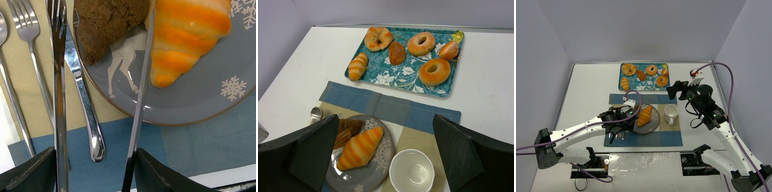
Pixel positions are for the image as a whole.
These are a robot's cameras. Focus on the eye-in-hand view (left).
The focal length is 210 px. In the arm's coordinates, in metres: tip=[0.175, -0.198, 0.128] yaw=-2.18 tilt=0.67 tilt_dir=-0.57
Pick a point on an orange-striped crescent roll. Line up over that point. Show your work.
Orange-striped crescent roll: at (185, 33)
Spot straight below the gripper: (102, 121)
Gap right in the picture: about 0.077 m
Gap up in the picture: about 0.091 m
Picture right, in the arm's axes = (cos(yaw), sin(yaw)) = (cos(-2.18), sin(-2.18)) = (-0.572, -0.820)
Picture up, in the arm's axes = (-sin(yaw), cos(yaw)) = (0.820, -0.572)
Move = gap right * picture right + gap up * picture up = 0.077 * (-0.572, -0.820) + 0.091 * (0.820, -0.572) = (0.031, -0.115) m
Goal = tip + move = (0.175, -0.198) + (0.031, -0.115) = (0.206, -0.313) m
Distance to move = sqrt(0.031^2 + (-0.115)^2) = 0.119 m
Lined up before moving (within 0.02 m)? 0.119 >= 0.02, so no
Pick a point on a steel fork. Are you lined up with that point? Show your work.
Steel fork: at (25, 16)
Spot straight below the gripper: (102, 121)
Gap right in the picture: about -0.086 m
Gap up in the picture: about 0.120 m
Picture right, in the arm's axes = (cos(yaw), sin(yaw)) = (cos(-2.18), sin(-2.18)) = (-0.572, -0.820)
Picture up, in the arm's axes = (-sin(yaw), cos(yaw)) = (0.820, -0.572)
Move = gap right * picture right + gap up * picture up = -0.086 * (-0.572, -0.820) + 0.120 * (0.820, -0.572) = (0.148, 0.002) m
Goal = tip + move = (0.175, -0.198) + (0.148, 0.002) = (0.323, -0.196) m
Distance to move = sqrt(0.148^2 + 0.002^2) = 0.148 m
Lined up (within 0.02 m)? 0.148 >= 0.02, so no
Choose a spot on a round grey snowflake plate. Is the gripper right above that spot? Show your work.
Round grey snowflake plate: at (213, 98)
Spot straight below the gripper: (102, 121)
Gap right in the picture: about 0.124 m
Gap up in the picture: about 0.032 m
Picture right, in the arm's axes = (cos(yaw), sin(yaw)) = (cos(-2.18), sin(-2.18)) = (-0.572, -0.820)
Picture up, in the arm's axes = (-sin(yaw), cos(yaw)) = (0.820, -0.572)
Move = gap right * picture right + gap up * picture up = 0.124 * (-0.572, -0.820) + 0.032 * (0.820, -0.572) = (-0.045, -0.120) m
Goal = tip + move = (0.175, -0.198) + (-0.045, -0.120) = (0.130, -0.318) m
Distance to move = sqrt((-0.045)^2 + (-0.120)^2) = 0.128 m
Lined up (within 0.02 m)? 0.128 >= 0.02, so no
